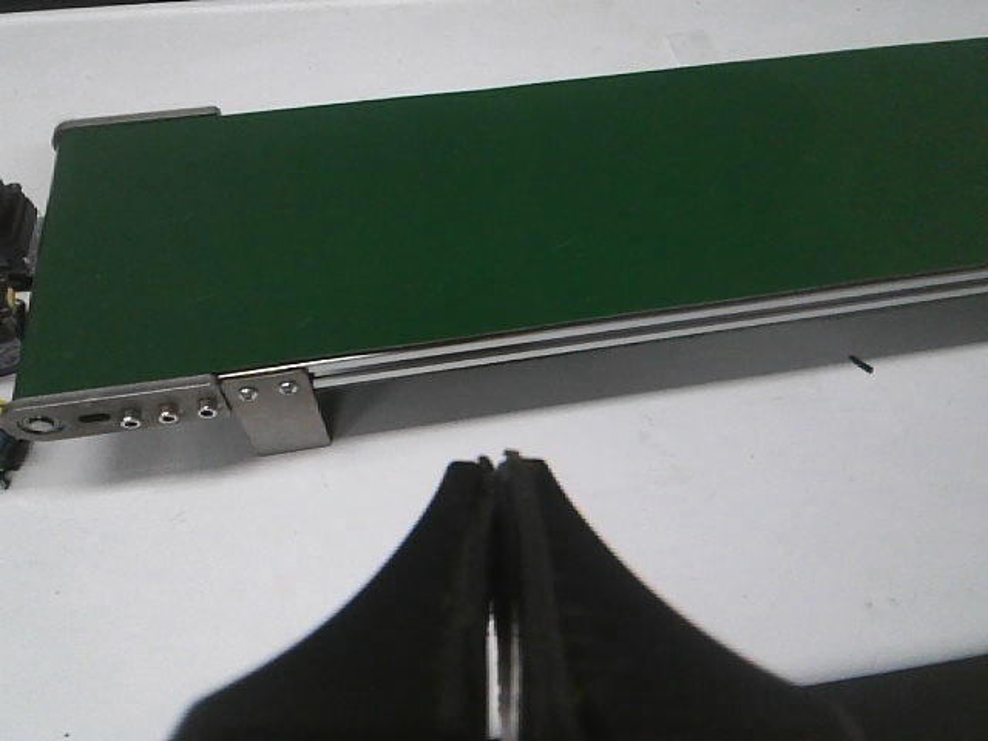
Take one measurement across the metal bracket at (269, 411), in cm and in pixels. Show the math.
True span ≈ 3.4 cm
Edges: (237, 417), (317, 403)
Span in the image = √((317 - 237)² + (417 - 403)²) = 81 px
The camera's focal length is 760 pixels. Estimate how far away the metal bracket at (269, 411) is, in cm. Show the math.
Distance = focal length × true span / span in the image = 760 × 3.4 / 81 = 31.9 cm
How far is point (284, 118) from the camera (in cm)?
37.8
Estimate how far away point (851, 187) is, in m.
0.363
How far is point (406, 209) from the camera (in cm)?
34.9
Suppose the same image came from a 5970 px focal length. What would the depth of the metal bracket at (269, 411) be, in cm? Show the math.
Distance = focal length × true span / span in the image = 5970 × 3.4 / 81 = 250.6 cm
